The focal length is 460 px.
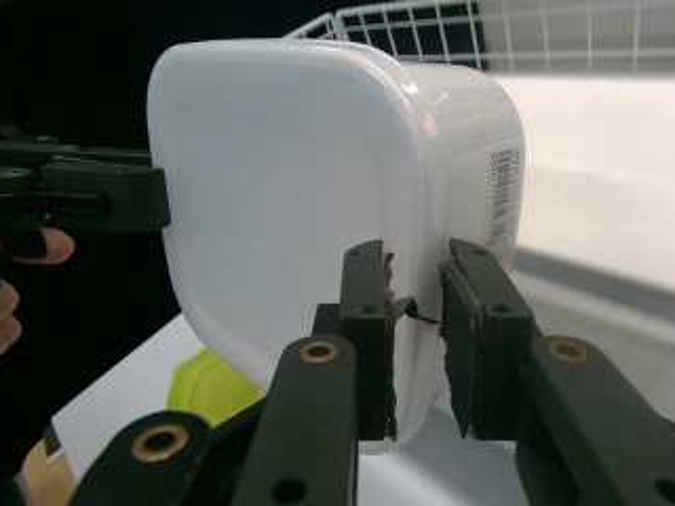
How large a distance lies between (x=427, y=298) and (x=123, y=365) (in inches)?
20.30

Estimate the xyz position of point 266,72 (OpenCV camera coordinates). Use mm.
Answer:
(-20, -52, 134)

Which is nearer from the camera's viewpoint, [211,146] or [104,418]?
[211,146]

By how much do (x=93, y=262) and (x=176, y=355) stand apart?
678 mm

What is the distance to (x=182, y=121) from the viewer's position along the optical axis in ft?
0.583

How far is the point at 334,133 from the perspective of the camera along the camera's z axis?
0.120m

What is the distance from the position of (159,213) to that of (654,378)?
31.9 centimetres

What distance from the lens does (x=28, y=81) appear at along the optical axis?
0.932 m

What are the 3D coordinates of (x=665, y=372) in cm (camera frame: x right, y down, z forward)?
(22.3, 8.1, 29.2)

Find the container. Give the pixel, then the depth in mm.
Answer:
[285, 190], 150 mm

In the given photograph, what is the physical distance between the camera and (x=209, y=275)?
19.6cm

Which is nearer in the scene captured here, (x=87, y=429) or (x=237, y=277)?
(x=237, y=277)

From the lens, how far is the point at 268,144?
14.8cm

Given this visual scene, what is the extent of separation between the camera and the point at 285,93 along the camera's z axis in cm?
13.1

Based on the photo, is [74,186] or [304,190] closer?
[304,190]

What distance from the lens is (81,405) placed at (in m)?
0.512

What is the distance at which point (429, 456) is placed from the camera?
0.330 meters

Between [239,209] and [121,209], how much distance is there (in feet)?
0.149
